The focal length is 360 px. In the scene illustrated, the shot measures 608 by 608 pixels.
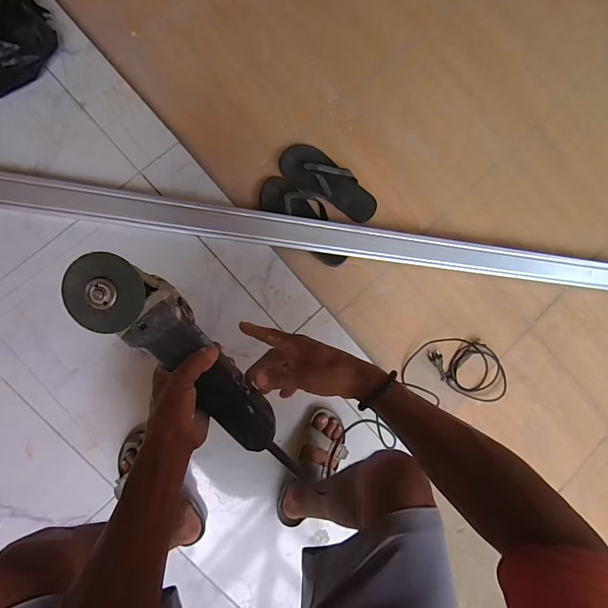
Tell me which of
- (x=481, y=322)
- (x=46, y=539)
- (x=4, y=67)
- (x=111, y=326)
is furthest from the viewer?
(x=481, y=322)

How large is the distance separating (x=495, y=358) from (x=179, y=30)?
1079 millimetres

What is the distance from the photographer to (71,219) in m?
0.759

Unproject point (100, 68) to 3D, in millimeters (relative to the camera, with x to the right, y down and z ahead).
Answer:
(-426, -493, 755)

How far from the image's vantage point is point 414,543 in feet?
1.395

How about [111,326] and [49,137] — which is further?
[49,137]

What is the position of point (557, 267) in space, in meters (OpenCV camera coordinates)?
(0.654, -0.095, 0.929)

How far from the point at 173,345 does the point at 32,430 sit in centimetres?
57.8

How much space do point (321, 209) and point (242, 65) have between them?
0.377 meters

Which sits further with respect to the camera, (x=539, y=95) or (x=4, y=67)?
(x=539, y=95)

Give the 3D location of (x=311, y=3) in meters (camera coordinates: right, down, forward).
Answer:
(0.017, -0.695, 0.834)

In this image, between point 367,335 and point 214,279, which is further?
point 367,335

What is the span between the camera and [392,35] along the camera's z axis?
2.846 ft

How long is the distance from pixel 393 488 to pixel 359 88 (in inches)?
34.50

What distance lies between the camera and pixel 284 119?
0.868 meters

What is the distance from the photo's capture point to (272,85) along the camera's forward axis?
33.83 inches

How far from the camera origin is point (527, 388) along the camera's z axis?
0.956 metres

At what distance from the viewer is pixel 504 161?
97.1cm

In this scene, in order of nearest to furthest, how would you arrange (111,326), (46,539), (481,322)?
(111,326) → (46,539) → (481,322)

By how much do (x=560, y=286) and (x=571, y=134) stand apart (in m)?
0.430

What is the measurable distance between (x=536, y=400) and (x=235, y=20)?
1.200 m

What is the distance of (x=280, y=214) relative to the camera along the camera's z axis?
0.835 m

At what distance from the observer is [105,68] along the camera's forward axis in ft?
2.491
